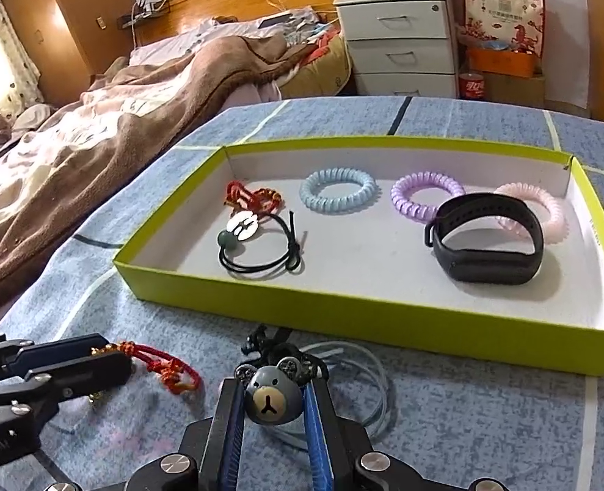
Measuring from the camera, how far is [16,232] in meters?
0.524

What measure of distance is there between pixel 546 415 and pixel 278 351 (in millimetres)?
119

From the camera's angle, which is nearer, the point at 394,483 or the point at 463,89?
the point at 394,483

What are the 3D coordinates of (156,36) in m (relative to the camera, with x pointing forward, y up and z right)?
(1.985, 1.356, -0.866)

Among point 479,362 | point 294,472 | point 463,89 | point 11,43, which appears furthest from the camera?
point 11,43

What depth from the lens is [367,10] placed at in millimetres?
1114

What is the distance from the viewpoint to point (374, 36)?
1182 mm

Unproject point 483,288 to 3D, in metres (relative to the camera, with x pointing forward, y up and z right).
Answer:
(0.176, -0.019, 0.093)

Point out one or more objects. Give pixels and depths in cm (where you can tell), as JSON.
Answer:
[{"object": "grey bear charm", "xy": [267, 399], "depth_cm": 11.0}, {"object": "pale looped cord", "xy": [376, 376]}, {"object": "brown blanket", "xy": [77, 174], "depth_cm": 64.8}]

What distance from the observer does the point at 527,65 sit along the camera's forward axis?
118.3cm

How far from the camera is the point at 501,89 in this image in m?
1.291

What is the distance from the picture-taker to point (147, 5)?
1.789m

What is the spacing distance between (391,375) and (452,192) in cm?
13.7

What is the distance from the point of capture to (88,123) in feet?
3.616

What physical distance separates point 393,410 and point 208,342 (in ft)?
0.334

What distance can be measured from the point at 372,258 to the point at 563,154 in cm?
15.7

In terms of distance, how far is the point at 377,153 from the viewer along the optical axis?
0.874 feet

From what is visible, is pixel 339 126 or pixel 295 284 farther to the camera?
pixel 339 126
